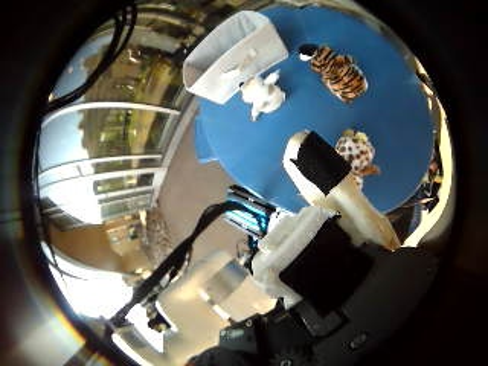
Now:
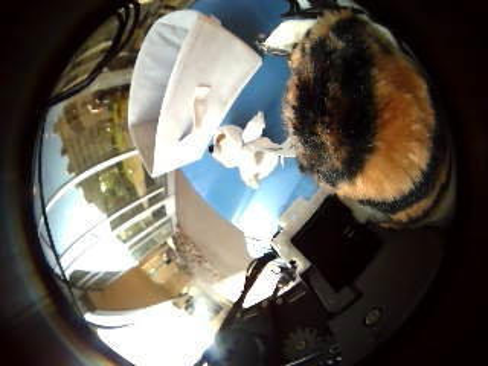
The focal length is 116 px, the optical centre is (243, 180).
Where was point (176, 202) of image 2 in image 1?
[166, 175]
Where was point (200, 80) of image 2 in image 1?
[255, 47]
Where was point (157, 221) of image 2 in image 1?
[139, 187]
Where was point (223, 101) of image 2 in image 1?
[259, 67]
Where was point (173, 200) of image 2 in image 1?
[163, 172]
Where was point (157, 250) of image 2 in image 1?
[127, 221]
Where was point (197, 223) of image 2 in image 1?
[177, 202]
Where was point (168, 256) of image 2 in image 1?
[135, 232]
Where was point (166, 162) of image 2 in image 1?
[207, 83]
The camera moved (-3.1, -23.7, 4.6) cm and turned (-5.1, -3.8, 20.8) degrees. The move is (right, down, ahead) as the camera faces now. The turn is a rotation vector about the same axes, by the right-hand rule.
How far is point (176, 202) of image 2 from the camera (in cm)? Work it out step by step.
In image 1: (166, 175)
Lens distortion: too large to triangulate
Depth by eye: about 279.2 cm
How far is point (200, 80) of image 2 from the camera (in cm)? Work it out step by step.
In image 1: (255, 47)
Lens distortion: too large to triangulate
Depth by eye: about 12.2 cm
